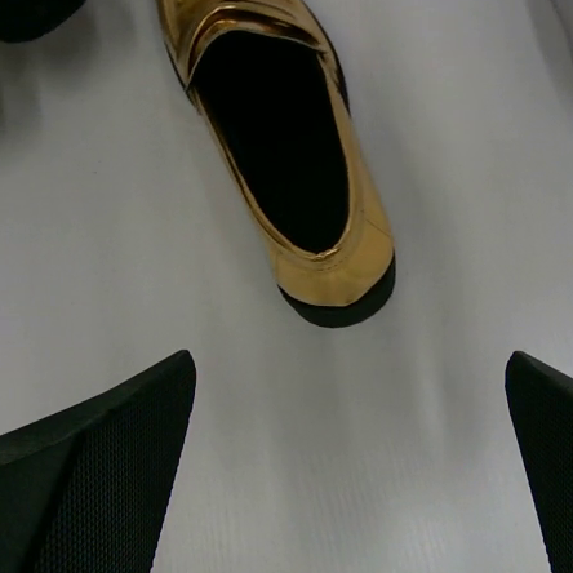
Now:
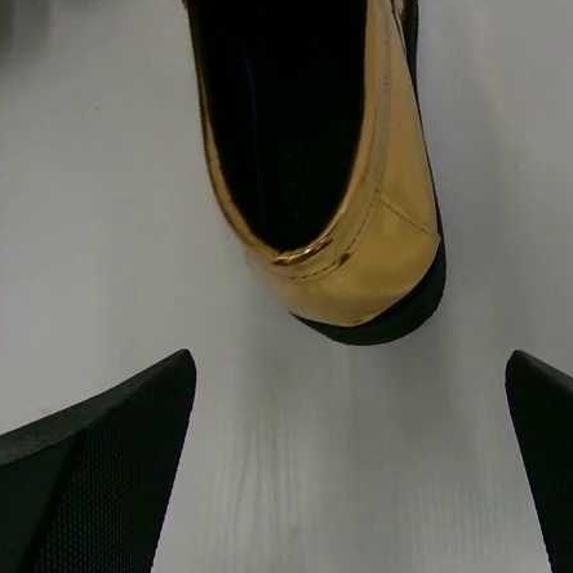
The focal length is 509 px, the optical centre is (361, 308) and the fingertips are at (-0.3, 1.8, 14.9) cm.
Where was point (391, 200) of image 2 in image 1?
[369, 217]
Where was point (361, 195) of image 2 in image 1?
[356, 214]
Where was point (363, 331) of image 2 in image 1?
[348, 310]
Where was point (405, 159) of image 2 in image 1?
[369, 191]
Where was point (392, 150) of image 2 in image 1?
[361, 188]
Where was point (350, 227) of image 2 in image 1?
[353, 234]
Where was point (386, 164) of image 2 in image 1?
[363, 195]
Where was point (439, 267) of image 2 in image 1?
[393, 263]
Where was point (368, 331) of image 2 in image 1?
[351, 310]
